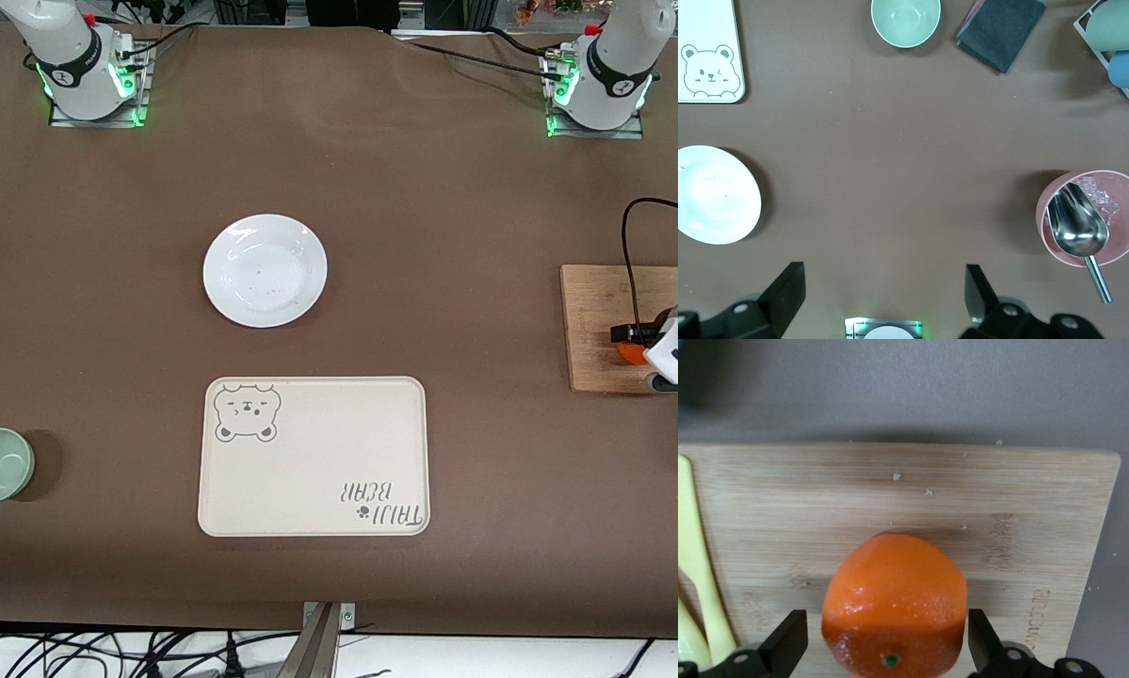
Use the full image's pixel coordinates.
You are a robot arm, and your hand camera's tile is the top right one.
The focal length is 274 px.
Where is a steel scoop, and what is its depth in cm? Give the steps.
Pixel: (1083, 226)
Edges: (1073, 255), (1107, 228)
Size in the image = sqrt((1107 - 1073)^2 + (255 - 228)^2) = 43 px
Real size ≈ 8.0 cm
Depth = focal length * real size / size in the image = 274 * 8.0 / 43 = 51.0 cm
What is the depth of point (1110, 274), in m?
0.638
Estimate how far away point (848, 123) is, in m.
0.570
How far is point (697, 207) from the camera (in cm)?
61.5
